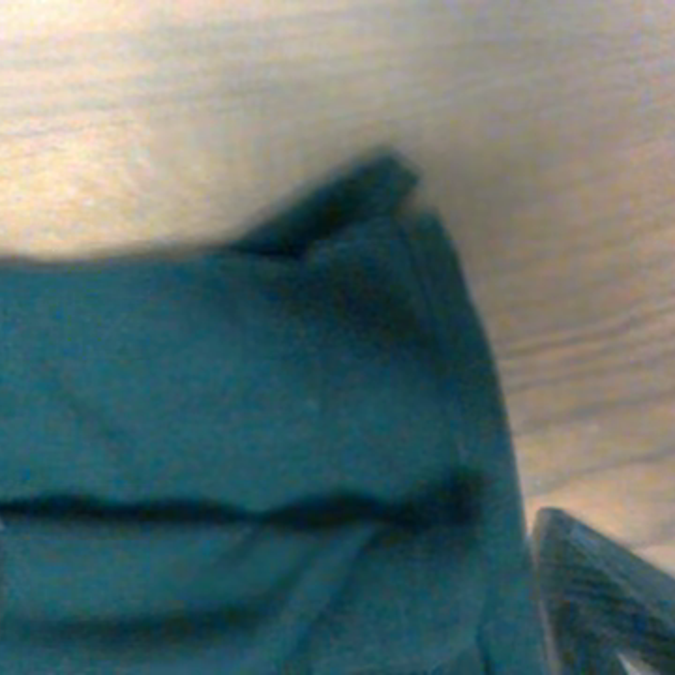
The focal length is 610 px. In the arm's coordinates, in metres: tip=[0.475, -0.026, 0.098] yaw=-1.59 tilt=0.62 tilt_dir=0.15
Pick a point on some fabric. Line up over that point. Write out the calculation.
Fabric: pixel (214, 413)
Where the gripper would land: (304, 499)
Error right in the image: about -0.031 m
Error up in the image: about 0.027 m
Image right, in the arm's axes = (cos(yaw), sin(yaw)) = (cos(-1.59), sin(-1.59)) = (-0.019, -1.000)
Image up, in the arm's axes = (-sin(yaw), cos(yaw)) = (1.000, -0.019)
Move = error right * image right + error up * image up = -0.031 * (-0.019, -1.000) + 0.027 * (1.000, -0.019) = (0.028, 0.030) m
Goal = tip + move = (0.475, -0.026) + (0.028, 0.030) = (0.503, 0.004) m
Length of the move = sqrt(0.028^2 + 0.030^2) = 0.041 m
Lined up to begin with (within 0.02 m)? 0.041 >= 0.02, so no
